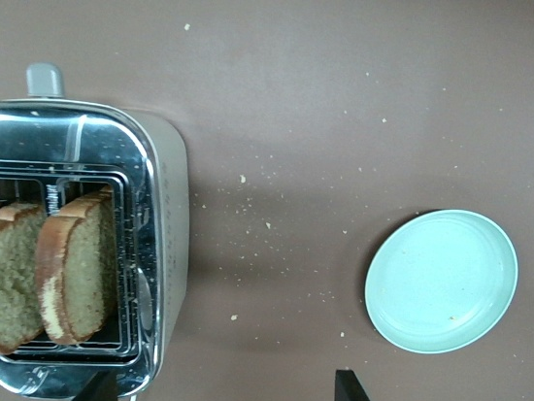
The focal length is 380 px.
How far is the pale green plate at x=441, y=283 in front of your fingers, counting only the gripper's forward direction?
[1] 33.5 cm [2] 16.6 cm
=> 1
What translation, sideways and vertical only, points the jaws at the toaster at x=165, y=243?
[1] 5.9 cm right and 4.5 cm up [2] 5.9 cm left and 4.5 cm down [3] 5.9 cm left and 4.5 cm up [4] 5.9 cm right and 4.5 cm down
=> 3
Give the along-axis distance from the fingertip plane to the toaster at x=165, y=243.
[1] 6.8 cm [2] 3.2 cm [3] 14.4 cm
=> 3
